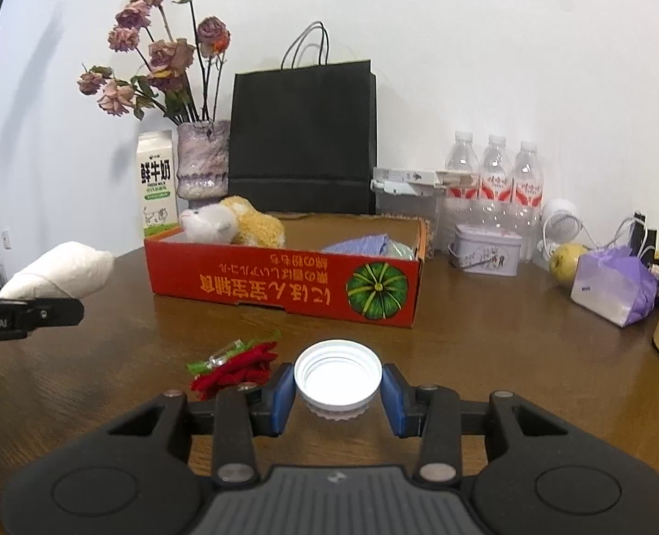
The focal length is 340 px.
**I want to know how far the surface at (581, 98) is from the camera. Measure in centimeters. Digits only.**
47.3

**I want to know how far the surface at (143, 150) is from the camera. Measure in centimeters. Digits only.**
55.4

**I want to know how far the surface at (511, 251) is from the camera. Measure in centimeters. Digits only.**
48.2

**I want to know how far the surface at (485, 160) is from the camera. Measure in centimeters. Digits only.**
55.8

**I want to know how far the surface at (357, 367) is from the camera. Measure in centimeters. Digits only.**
13.9

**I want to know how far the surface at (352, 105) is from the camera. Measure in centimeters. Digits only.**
49.6

